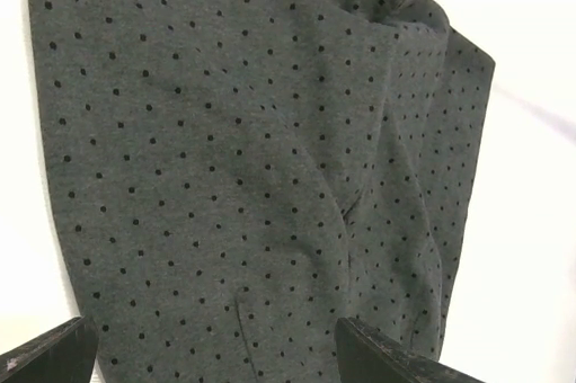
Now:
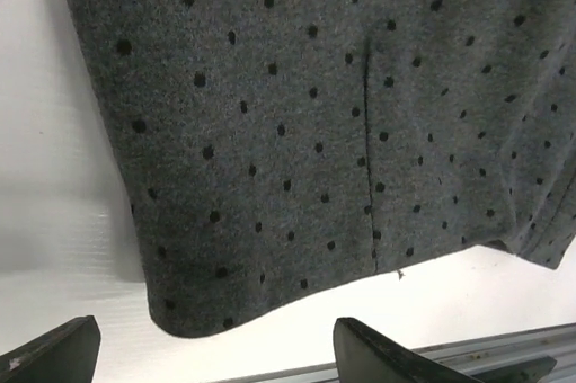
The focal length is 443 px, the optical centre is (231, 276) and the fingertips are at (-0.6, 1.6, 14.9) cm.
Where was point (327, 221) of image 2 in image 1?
out of view
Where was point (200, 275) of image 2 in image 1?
out of view
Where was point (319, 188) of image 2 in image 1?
[223, 379]
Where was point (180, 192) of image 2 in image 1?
out of view
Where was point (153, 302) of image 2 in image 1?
out of view
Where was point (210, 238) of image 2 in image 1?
out of view
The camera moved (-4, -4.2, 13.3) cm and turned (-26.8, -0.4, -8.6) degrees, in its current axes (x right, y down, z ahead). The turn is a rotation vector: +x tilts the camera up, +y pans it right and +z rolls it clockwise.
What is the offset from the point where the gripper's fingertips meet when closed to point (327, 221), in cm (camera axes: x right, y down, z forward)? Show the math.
Match in image 1: out of view, so can't triangulate
Estimated depth ≈ 18.7 cm
Right of the camera = (x - centre x) * depth / focal length = (327 - 231) * 18.7 / 443 = 4.1 cm
Down from the camera = (y - centre y) * depth / focal length = (221 - 276) * 18.7 / 443 = -2.3 cm
From the fingertips = (right, down, depth) - fingertips = (4.1, -2.3, 18.7) - (-0.6, 1.6, 14.9) = (4.7, -3.9, 3.8) cm
Between the fingers? no
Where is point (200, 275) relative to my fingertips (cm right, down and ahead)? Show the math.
Match in image 1: out of view, so can't triangulate
Estimated depth ≈ 15.5 cm
Right of the camera = (x - centre x) * depth / focal length = (200 - 231) * 15.5 / 443 = -1.1 cm
Down from the camera = (y - centre y) * depth / focal length = (275 - 276) * 15.5 / 443 = 0.0 cm
From the fingertips = (right, down, depth) - fingertips = (-1.1, 0.0, 15.5) - (-0.6, 1.6, 14.9) = (-0.5, -1.6, 0.6) cm
Between the fingers? no
